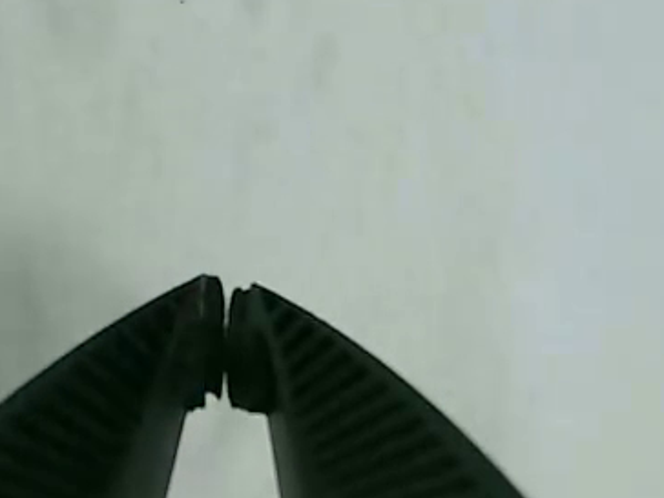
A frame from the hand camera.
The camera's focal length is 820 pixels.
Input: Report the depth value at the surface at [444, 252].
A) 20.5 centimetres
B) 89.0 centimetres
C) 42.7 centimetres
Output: A
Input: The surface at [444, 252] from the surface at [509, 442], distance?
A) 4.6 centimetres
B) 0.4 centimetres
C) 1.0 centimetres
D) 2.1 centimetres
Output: A
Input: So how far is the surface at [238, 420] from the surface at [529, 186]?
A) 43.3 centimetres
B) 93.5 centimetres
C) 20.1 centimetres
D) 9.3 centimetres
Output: D
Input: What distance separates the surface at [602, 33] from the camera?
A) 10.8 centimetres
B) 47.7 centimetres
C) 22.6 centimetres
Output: C
